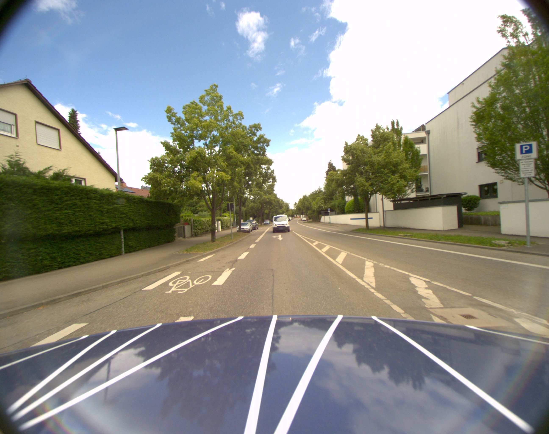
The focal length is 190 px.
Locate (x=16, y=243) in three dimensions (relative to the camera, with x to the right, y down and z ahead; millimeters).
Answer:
(-7386, 691, 5487)

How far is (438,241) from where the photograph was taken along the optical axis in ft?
31.4

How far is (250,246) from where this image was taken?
468 inches

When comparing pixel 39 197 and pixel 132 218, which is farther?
pixel 132 218

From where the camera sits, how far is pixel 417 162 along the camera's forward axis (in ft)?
60.4

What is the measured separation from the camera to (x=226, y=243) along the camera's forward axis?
12700mm

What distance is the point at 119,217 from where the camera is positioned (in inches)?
339

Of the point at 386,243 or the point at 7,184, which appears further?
the point at 386,243

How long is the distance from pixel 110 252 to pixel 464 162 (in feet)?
81.7

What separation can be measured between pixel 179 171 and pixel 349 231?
640 inches

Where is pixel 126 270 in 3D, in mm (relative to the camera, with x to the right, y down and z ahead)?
(-5278, 1815, 6826)

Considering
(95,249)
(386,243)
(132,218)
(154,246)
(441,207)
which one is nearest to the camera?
(95,249)

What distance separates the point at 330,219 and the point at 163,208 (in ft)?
110

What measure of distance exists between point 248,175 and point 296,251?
7.31 meters

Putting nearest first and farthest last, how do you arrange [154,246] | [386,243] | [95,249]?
[95,249], [386,243], [154,246]

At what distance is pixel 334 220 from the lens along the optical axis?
37.4 m

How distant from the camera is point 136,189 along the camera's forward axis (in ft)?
116

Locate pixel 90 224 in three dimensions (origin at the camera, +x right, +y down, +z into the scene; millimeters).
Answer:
(-7015, 192, 7329)

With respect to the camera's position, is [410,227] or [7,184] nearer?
[7,184]

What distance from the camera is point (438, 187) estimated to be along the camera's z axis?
19.1 meters

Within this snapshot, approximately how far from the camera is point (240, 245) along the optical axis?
41.1 feet

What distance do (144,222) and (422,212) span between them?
61.7 feet

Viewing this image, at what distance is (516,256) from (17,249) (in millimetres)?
15594
